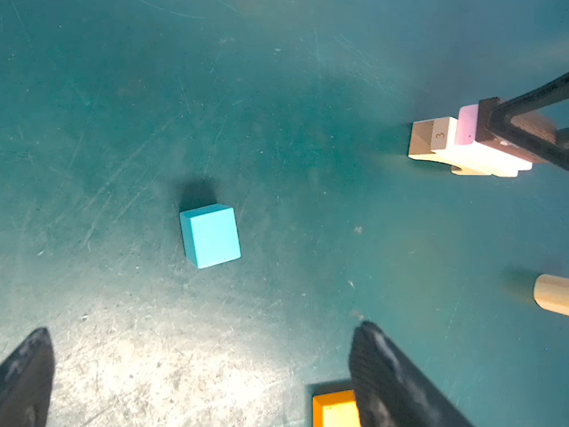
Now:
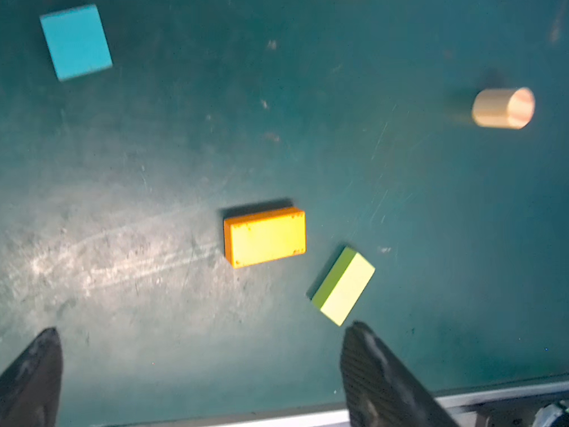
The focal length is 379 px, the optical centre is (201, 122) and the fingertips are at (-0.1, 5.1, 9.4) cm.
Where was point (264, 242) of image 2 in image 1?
[350, 421]
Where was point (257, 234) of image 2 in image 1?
[345, 414]
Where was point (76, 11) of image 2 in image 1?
[215, 210]
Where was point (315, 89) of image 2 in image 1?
[394, 270]
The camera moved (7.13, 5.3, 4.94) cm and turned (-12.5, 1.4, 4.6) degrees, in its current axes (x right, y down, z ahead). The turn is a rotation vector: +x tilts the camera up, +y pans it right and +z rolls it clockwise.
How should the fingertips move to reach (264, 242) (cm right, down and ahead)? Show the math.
Match in image 1: (350, 421)
Lens distortion: small
Corrected for the turn = (350, 421) rotated by (12.5, -1.4, -4.6) degrees = (339, 293)
Shift in x = 339 - 264 = 75 px
Pixels from centre = 339 - 201 = 138 px
Depth = (focal length × move right - pixels from centre × move ahead) / shift = (379 × 7.13 - 138 × 4.94) / 75 = (2702.27 - 681.72) / 75 = 2020.55 / 75 = 26.9 cm
Right of the camera ≈ 4.5 cm
Down from the camera ≈ 7.9 cm
Offset = (right, down, depth) - fingertips = (4.5, 7.9, 26.9) - (-0.1, 5.1, 9.4) = (4.6, 2.8, 17.5) cm
If I closed now, would that point be between the fingertips? no
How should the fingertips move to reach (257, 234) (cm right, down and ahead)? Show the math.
Match in image 1: (345, 414)
Lens distortion: small
Corrected for the turn = (345, 414) rotated by (12.5, -1.4, -4.6) degrees = (335, 288)
Shift in x = 335 - 257 = 78 px
Pixels from centre = 335 - 201 = 134 px
Depth = (focal length × move right - pixels from centre × move ahead) / shift = (379 × 7.13 - 134 × 4.94) / 78 = (2702.27 - 661.96) / 78 = 2040.31 / 78 = 26.2 cm
Right of the camera ≈ 3.8 cm
Down from the camera ≈ 7.1 cm
Offset = (right, down, depth) - fingertips = (3.8, 7.1, 26.2) - (-0.1, 5.1, 9.4) = (3.9, 2.0, 16.8) cm
If I closed now, would that point be between the fingertips? no
